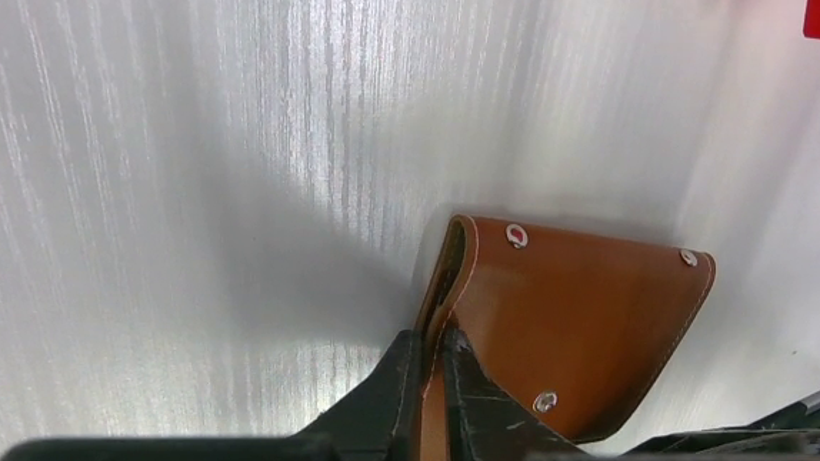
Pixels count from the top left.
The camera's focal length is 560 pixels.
**Please say if the brown card holder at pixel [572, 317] is on the left or right of the tool.**
Right.

**how far forward must the claw go to be level with the brown card holder**
1.1cm.

